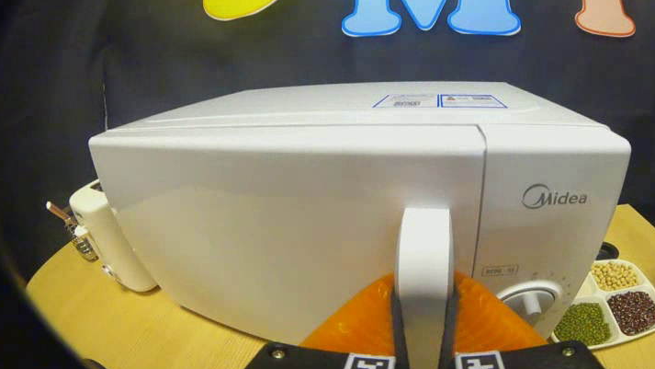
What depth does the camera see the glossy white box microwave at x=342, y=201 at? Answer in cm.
13.0
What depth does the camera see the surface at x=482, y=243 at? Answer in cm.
11.8
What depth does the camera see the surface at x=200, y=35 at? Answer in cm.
62.4
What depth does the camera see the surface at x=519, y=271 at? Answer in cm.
12.0
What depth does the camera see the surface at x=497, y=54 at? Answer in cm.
43.4
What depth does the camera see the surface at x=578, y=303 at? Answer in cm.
20.2
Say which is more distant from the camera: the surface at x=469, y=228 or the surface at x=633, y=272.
surface at x=633, y=272
